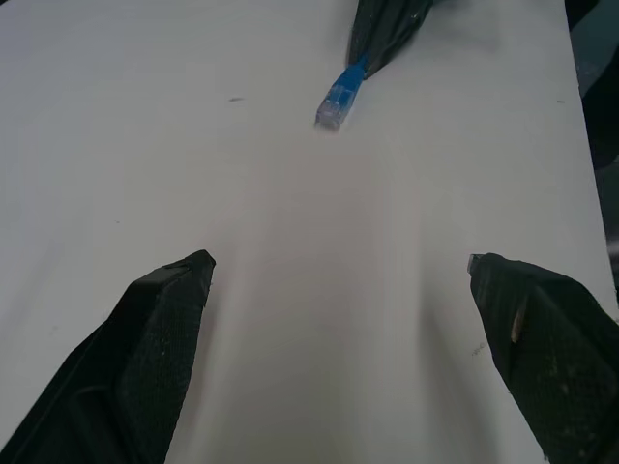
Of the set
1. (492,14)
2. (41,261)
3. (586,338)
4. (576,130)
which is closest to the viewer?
(586,338)

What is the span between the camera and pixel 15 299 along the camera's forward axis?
138mm

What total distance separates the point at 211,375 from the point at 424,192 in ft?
0.348

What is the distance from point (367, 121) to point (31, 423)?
0.531 ft

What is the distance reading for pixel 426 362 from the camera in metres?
0.123

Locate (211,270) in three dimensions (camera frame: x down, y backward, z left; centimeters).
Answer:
(1.0, -10.7, 2.8)

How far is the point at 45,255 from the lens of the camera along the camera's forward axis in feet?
0.480

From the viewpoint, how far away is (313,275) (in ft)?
0.459

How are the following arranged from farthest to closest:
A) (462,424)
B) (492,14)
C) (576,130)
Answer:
(492,14), (576,130), (462,424)

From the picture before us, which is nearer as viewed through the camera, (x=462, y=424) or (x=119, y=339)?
(x=119, y=339)

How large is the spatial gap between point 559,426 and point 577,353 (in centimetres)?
1.5

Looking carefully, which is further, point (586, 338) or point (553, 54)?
point (553, 54)

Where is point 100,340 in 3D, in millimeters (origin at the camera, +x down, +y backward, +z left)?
(18, -63, 35)

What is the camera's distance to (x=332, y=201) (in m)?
0.156

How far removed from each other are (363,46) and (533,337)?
16.2 cm

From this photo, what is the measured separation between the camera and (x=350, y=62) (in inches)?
7.56

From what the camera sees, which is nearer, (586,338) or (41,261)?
(586,338)

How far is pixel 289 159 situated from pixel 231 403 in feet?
0.331

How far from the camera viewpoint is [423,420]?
0.114 m

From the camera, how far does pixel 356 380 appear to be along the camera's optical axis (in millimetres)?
121

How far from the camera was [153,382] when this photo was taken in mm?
67

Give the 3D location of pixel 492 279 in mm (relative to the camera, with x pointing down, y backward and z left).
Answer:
(11, -88, -42)
